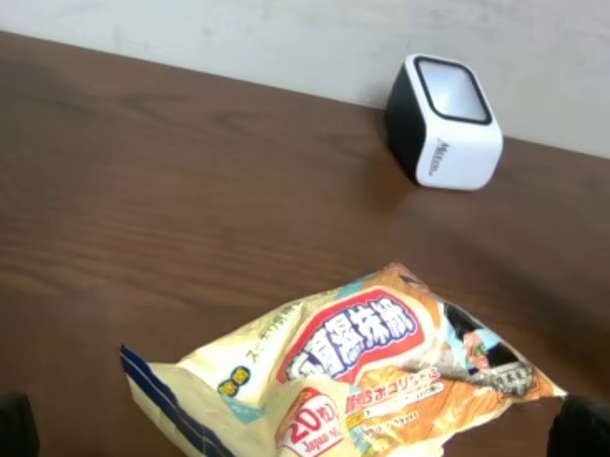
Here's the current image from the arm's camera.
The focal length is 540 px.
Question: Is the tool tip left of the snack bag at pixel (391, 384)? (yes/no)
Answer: yes

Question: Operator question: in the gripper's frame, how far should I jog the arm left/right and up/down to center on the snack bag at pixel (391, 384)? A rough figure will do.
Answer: Move 2 in right and 4 in down.

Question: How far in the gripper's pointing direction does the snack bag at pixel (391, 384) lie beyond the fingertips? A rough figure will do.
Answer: Around 5 in forward.

